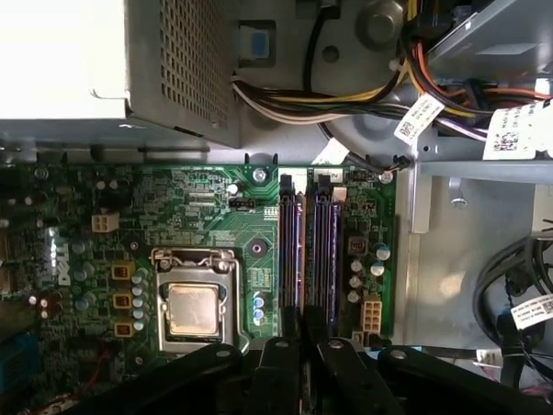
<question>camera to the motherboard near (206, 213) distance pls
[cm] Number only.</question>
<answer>21.5</answer>
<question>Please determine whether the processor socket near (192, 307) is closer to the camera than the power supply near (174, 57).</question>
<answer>No.</answer>
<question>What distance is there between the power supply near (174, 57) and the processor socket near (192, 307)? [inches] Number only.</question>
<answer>6.3</answer>
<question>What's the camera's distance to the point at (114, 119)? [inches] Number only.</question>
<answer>2.8</answer>
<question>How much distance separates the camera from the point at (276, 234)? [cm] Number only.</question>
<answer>21.4</answer>
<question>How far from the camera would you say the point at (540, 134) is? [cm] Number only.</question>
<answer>9.7</answer>
